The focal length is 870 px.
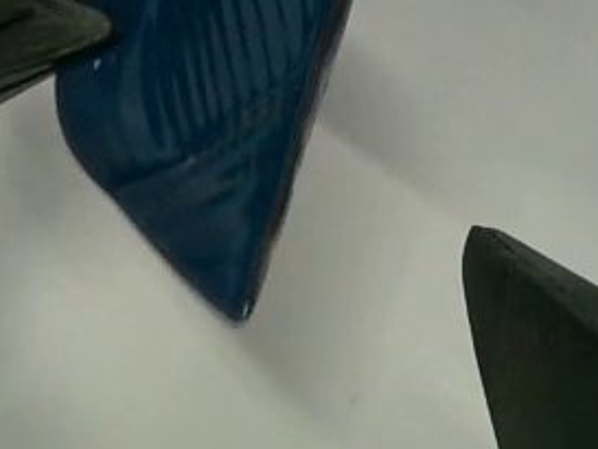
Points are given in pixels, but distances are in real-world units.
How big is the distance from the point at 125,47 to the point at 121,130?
37 mm

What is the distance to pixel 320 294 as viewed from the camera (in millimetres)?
435

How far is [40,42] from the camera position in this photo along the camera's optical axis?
13.70 inches

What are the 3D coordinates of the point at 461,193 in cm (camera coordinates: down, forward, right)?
(-1.5, 41.0, 7.5)

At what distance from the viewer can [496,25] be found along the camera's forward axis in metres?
0.427

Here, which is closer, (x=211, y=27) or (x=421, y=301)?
(x=211, y=27)

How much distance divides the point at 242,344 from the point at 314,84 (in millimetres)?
215

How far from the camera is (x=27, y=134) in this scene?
606 mm

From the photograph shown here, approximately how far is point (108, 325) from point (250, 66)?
0.872ft

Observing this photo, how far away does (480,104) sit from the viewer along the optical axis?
41.8cm

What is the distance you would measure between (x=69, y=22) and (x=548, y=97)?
0.217m

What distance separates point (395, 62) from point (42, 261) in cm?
26.3

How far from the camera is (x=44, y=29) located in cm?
34.9

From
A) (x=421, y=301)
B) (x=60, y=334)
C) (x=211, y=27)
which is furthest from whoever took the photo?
(x=60, y=334)

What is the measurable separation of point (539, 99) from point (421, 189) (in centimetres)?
6.9

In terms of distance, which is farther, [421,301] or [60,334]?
[60,334]

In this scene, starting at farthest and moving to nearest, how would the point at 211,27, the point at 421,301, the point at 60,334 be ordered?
the point at 60,334
the point at 421,301
the point at 211,27

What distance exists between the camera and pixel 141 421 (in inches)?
18.56

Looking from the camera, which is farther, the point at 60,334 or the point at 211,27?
the point at 60,334

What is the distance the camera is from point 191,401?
458mm

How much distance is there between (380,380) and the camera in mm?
404

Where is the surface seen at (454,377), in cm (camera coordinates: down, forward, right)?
(6.5, 38.6, 6.7)

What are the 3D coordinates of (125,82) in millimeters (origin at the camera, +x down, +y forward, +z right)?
(-56, 333, -68)
